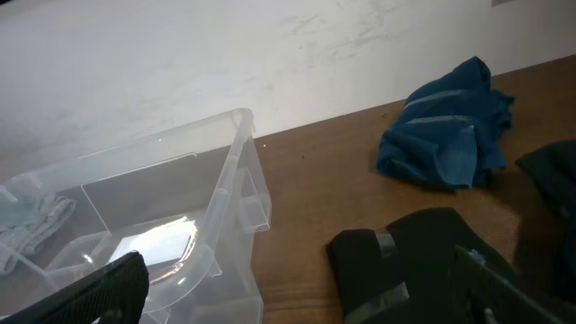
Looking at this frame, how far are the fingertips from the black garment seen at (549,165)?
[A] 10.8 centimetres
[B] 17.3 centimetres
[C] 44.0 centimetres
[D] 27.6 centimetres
D

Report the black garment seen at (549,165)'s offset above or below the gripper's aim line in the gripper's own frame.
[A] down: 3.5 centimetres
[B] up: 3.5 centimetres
A

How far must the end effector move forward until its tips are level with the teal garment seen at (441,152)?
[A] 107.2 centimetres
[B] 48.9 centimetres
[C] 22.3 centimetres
C

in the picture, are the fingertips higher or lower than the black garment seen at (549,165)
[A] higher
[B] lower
B

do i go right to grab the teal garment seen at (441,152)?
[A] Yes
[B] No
A

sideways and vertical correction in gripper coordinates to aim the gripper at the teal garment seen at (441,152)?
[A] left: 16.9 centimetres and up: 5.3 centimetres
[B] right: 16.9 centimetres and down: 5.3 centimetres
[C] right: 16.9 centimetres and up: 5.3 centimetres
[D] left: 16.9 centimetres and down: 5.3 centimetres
B

